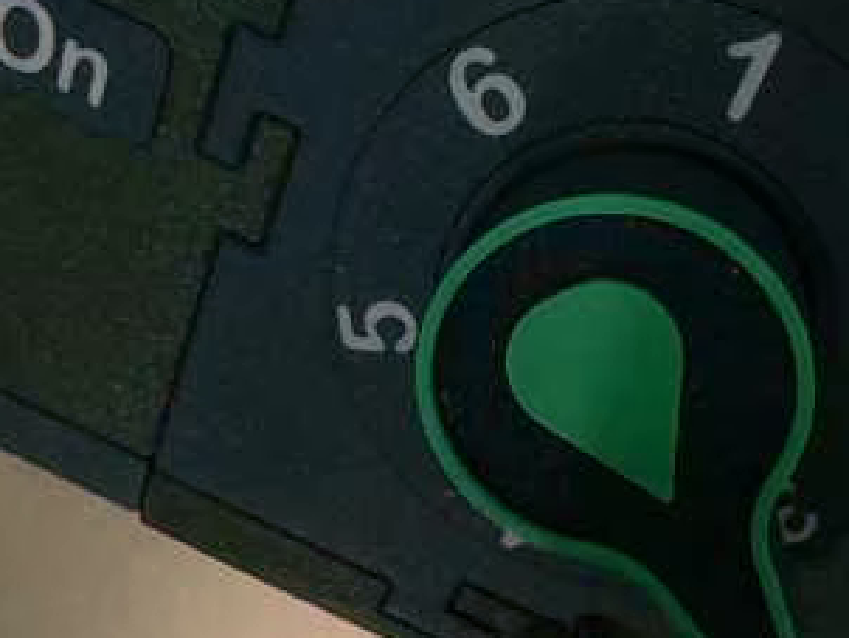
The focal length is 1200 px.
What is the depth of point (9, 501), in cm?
28.8
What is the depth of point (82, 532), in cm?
28.8
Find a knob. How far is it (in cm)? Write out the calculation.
Location: (614, 414)
Endpoints: (425, 437), (801, 451)
Apparent size = sqrt((801 - 425)^2 + (451 - 437)^2) = 376 px
Real size: about 3.9 cm
Depth = focal length * real size / apparent size = 1200 * 3.9 / 376 = 12.4 cm
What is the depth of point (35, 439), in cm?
16.8
